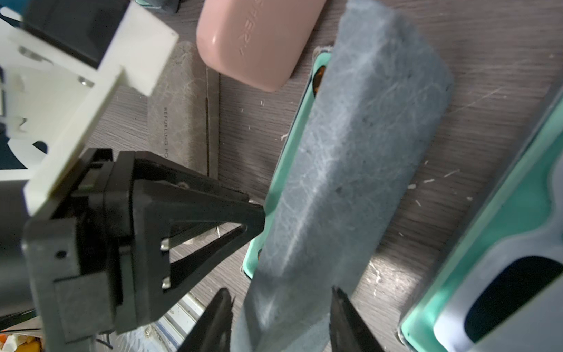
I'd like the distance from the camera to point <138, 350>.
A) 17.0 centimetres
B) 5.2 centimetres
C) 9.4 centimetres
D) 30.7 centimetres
D
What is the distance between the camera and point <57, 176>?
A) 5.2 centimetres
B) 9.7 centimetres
B
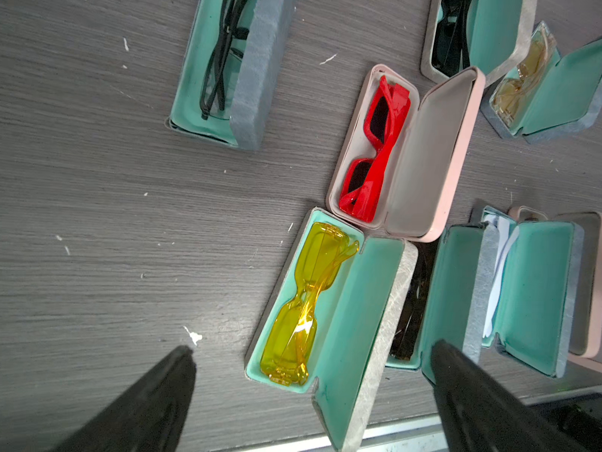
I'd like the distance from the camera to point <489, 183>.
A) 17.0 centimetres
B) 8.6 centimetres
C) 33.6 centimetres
C
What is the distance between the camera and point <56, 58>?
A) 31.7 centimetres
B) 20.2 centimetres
B
